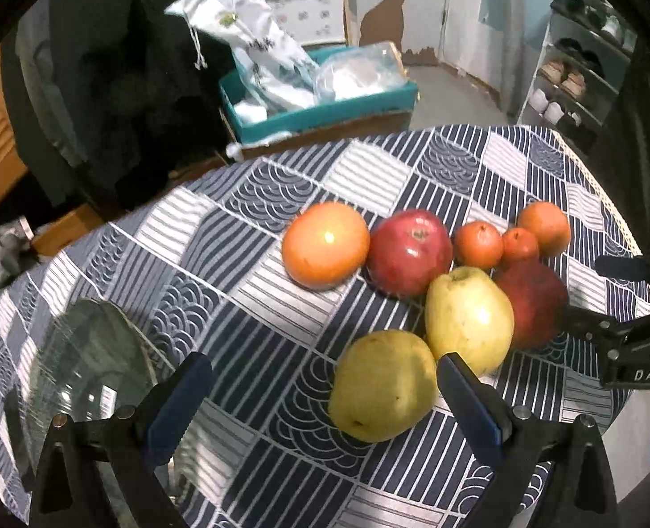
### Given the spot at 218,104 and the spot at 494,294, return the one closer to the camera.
Of the spot at 218,104 and the spot at 494,294, the one in front from the camera's view is the spot at 494,294.

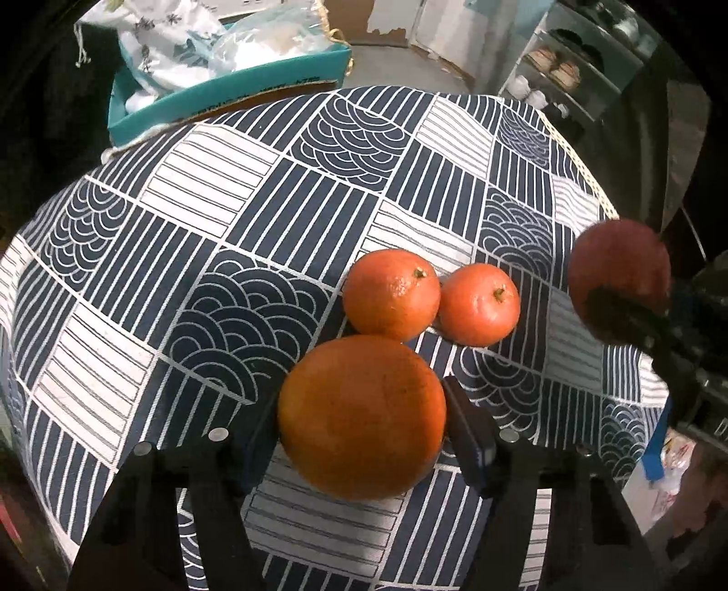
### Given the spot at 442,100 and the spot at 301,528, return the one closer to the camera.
Of the spot at 442,100 and the spot at 301,528, the one in front from the camera's view is the spot at 301,528.

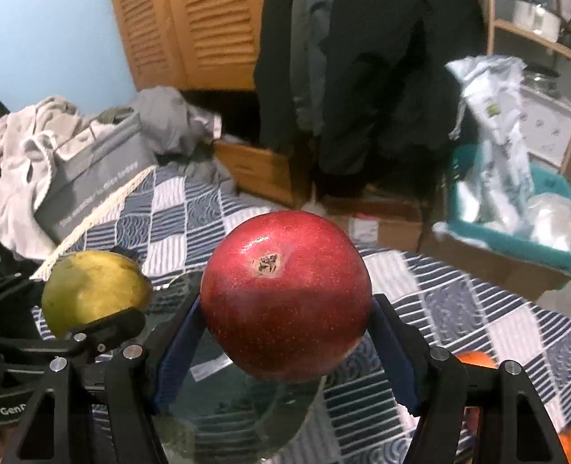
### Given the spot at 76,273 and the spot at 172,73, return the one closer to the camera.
Of the spot at 76,273 and the spot at 172,73, the one in front from the camera's view is the spot at 76,273.

